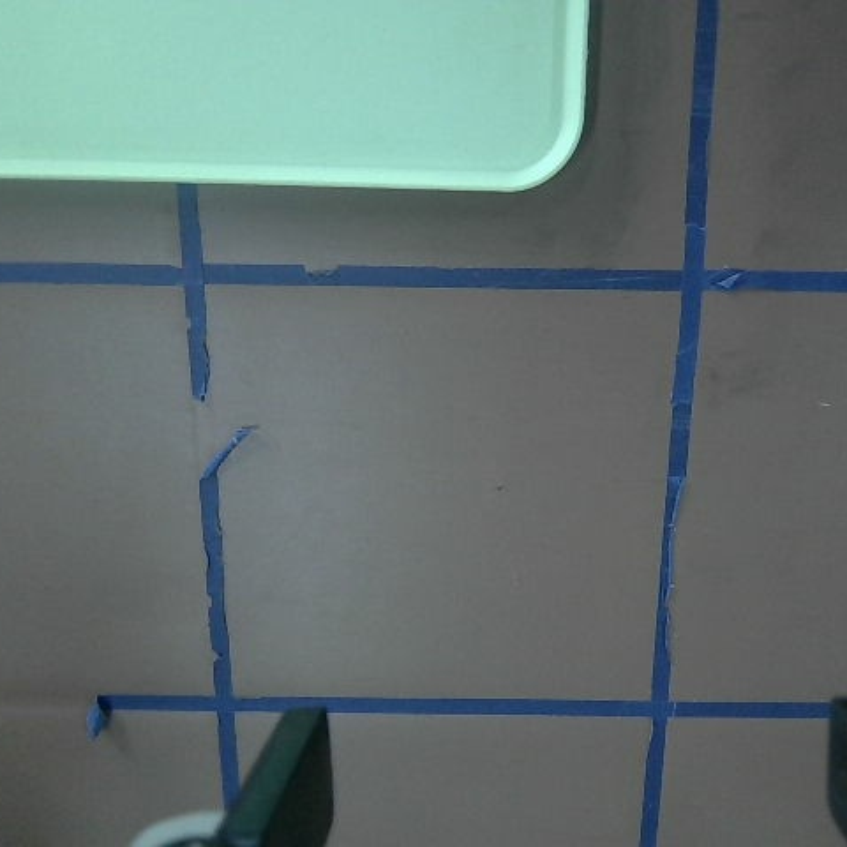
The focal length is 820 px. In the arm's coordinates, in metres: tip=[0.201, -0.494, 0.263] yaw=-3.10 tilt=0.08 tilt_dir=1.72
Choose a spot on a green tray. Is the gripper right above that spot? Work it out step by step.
Green tray: at (292, 92)
Where the gripper would land: (536, 443)
Error right in the picture ≈ -0.110 m
Error up in the picture ≈ 0.171 m
Picture right, in the arm's axes = (cos(yaw), sin(yaw)) = (cos(-3.10), sin(-3.10)) = (-0.999, -0.042)
Picture up, in the arm's axes = (-sin(yaw), cos(yaw)) = (0.042, -0.999)
Move = error right × picture right + error up × picture up = -0.110 × (-0.999, -0.042) + 0.171 × (0.042, -0.999) = (0.117, -0.166) m
Goal = tip + move = (0.201, -0.494) + (0.117, -0.166) = (0.318, -0.660) m
Distance to move = √(0.117² + (-0.166)²) = 0.203 m
Lined up (within 0.02 m)? 0.203 ≥ 0.02, so no
